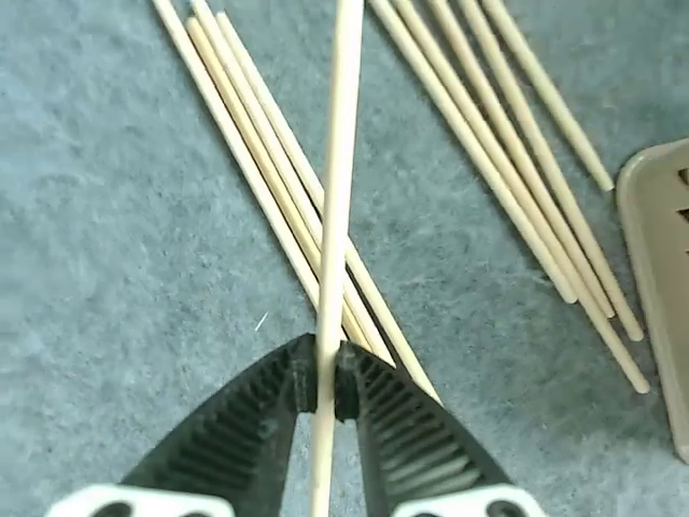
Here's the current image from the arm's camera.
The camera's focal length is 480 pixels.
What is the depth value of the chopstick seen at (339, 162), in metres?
About 0.113 metres
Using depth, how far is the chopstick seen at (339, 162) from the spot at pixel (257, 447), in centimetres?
About 6.4 centimetres
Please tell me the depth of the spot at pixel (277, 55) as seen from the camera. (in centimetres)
About 19.5 centimetres
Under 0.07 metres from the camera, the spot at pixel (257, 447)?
No
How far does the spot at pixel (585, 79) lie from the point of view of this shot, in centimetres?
About 20.9 centimetres
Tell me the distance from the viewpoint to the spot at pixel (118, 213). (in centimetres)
About 19.1 centimetres
